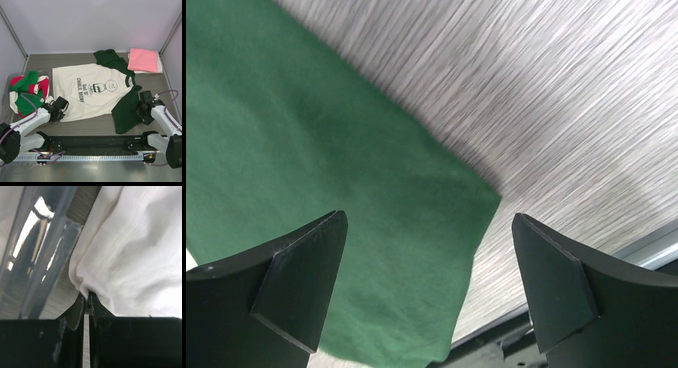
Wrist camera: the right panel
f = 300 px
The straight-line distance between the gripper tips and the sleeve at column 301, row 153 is 7.6 cm.
